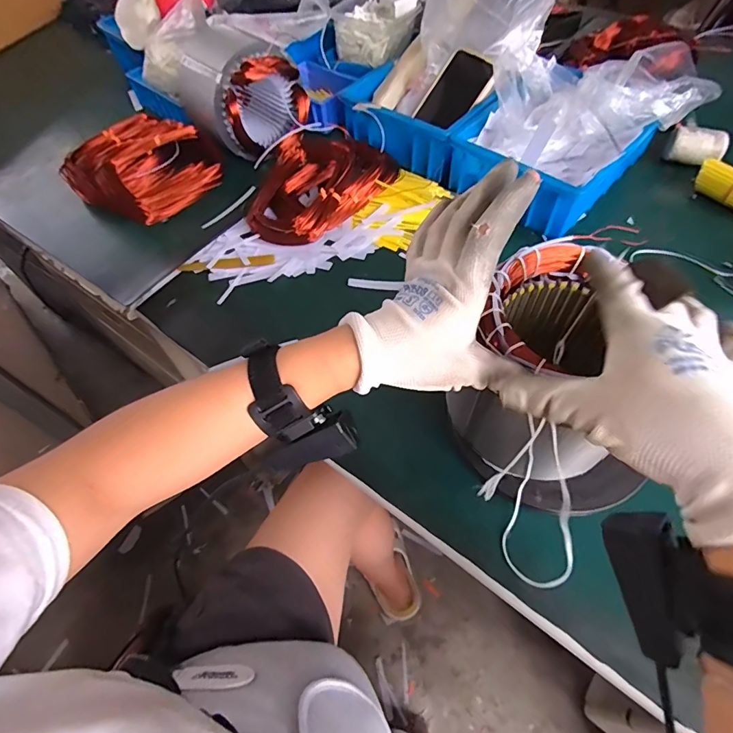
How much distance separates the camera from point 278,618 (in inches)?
21.59

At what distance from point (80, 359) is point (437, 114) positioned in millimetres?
1493

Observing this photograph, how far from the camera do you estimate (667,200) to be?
2.260 feet

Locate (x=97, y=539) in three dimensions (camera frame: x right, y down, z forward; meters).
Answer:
(-0.187, 0.120, 0.306)

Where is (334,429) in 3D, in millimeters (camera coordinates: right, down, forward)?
(-24, 47, 331)

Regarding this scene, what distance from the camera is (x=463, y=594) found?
3.439ft

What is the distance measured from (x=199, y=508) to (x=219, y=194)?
0.872 meters

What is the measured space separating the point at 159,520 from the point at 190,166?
0.936 metres

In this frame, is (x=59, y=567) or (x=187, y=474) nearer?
(x=59, y=567)

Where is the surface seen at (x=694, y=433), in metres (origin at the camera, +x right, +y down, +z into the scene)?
(0.141, 0.029, 0.194)

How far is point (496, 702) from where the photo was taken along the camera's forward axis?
3.117 feet

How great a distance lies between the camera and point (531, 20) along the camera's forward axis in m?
0.628

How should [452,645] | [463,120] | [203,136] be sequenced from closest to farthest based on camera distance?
[463,120] < [203,136] < [452,645]

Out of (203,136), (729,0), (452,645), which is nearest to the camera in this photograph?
(203,136)

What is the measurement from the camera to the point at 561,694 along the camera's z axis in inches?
37.41

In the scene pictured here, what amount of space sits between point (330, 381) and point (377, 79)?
2.091 feet

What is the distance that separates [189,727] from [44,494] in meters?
0.170

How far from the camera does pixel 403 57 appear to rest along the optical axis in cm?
73.4

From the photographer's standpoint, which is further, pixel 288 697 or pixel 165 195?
pixel 165 195

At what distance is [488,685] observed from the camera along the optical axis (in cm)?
96.5

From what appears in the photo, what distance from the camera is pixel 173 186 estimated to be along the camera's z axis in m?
0.660

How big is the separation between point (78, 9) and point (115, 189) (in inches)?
36.91

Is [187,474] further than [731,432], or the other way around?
[187,474]
